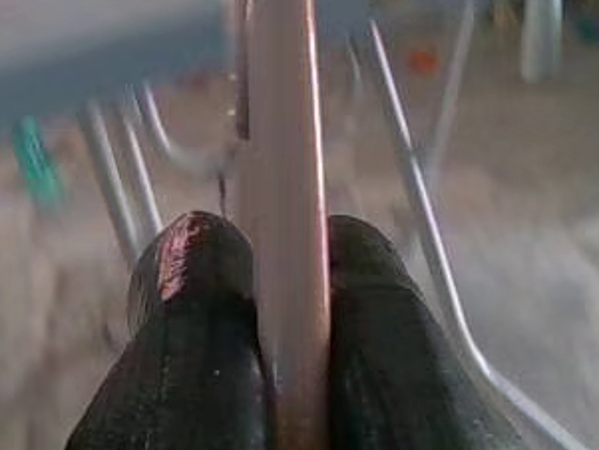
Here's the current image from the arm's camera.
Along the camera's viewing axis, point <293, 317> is 7.0 cm out.
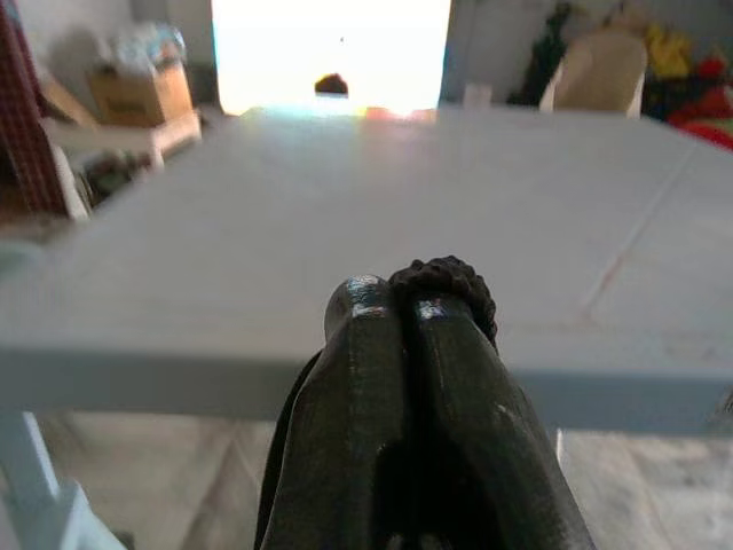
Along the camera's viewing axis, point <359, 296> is 8.3 cm out.
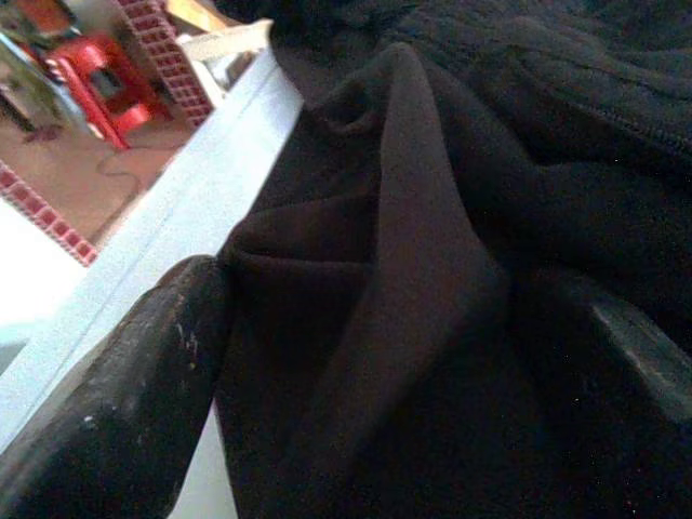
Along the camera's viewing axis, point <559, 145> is 8.9 cm out.
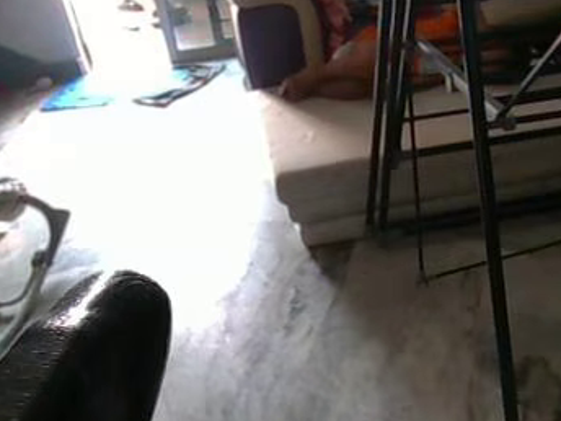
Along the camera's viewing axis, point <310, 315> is 129.2 cm out.
